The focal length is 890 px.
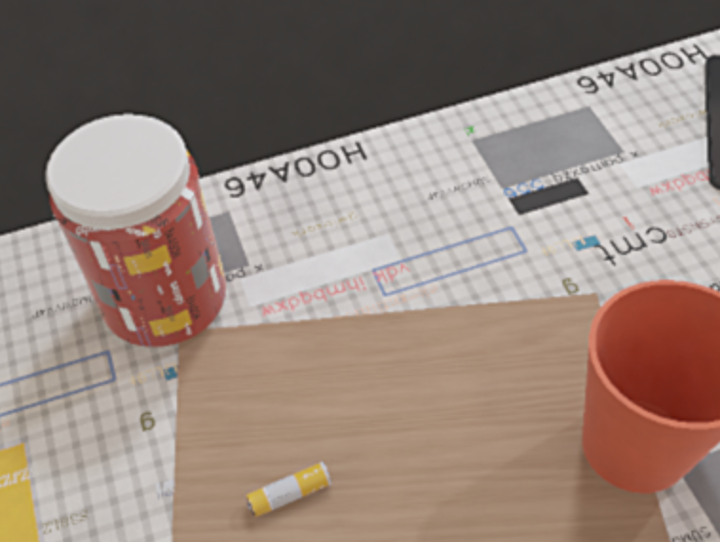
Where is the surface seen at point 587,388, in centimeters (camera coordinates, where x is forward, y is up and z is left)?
(48.8, -6.5, -12.5)

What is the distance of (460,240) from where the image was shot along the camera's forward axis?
651mm

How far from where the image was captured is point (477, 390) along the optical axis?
0.571 metres

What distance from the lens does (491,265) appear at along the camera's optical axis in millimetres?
636

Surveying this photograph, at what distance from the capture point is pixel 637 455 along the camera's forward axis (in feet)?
1.566

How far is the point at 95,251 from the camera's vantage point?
51.9cm

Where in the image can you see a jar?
(139,229)

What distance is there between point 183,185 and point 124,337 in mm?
132

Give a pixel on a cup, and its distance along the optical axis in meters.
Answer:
(669, 375), 0.534 meters

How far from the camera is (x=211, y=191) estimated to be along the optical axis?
2.270ft

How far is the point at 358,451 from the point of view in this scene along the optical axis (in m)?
0.546

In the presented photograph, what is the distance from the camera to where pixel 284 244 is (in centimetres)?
65.5

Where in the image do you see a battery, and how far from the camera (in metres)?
[287,489], 0.517 metres

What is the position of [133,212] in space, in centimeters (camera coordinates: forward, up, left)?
(49.9, 3.3, 12.7)
